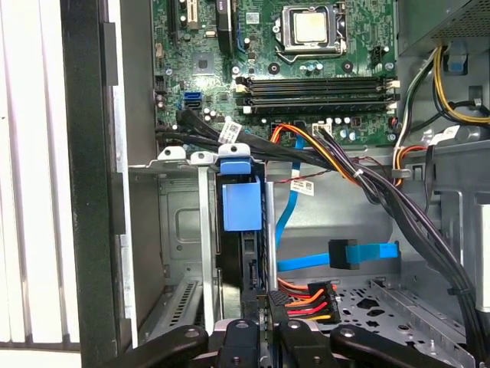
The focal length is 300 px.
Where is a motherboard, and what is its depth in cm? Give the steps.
Pixel: (259, 64)
Edges: (155, 72), (395, 72)
Size in the image = 395 - 155 = 240 px
True size ≈ 24.5 cm
Distance = focal length · true size / size in the image = 300 · 24.5 / 240 = 30.6 cm
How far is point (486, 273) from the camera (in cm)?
16.8
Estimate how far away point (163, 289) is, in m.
0.299
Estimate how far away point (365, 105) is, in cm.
29.1
